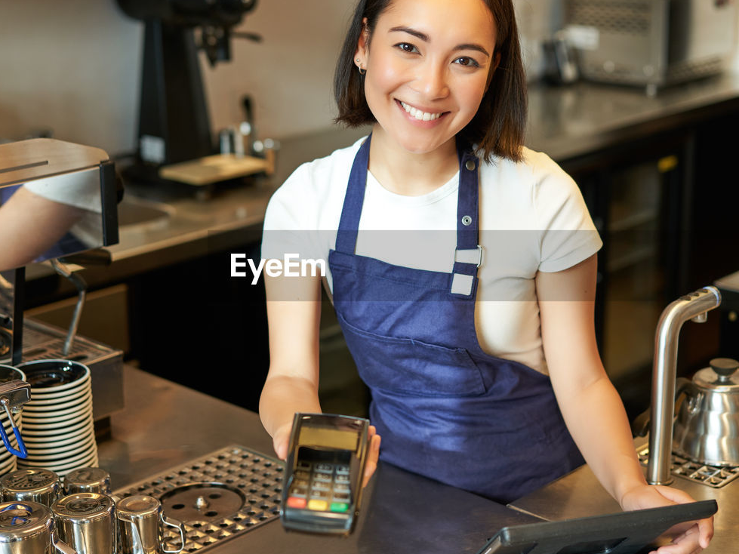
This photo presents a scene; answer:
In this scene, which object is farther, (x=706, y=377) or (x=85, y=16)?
(x=85, y=16)

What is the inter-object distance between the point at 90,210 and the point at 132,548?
451mm

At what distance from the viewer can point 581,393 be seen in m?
1.49

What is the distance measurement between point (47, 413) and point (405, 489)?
510 millimetres

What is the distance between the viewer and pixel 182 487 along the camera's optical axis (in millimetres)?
1517

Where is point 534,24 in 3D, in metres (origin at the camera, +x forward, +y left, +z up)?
(4.30, -0.66, 1.01)

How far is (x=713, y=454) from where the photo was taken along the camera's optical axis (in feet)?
5.15

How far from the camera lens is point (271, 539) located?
1380 mm

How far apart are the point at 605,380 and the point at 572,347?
6 centimetres

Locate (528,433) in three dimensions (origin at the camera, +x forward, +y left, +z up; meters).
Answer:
(1.66, -0.24, -0.24)

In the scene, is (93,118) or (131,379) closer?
(131,379)

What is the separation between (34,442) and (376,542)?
1.65 feet

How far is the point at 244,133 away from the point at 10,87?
0.65 meters

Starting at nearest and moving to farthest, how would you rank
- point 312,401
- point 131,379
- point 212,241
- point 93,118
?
1. point 312,401
2. point 131,379
3. point 212,241
4. point 93,118

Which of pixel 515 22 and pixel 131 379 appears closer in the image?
pixel 515 22

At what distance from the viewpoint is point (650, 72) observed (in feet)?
13.4

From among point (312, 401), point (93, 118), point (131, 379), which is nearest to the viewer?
point (312, 401)

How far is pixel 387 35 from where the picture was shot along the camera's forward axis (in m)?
1.44

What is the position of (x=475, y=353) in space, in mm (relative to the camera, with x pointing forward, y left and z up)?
(1585, -157, -113)

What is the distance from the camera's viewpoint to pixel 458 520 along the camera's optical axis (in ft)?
4.65

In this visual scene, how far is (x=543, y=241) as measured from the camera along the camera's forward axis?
1.51 meters

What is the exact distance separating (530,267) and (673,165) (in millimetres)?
2554

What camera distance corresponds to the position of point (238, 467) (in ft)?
5.18
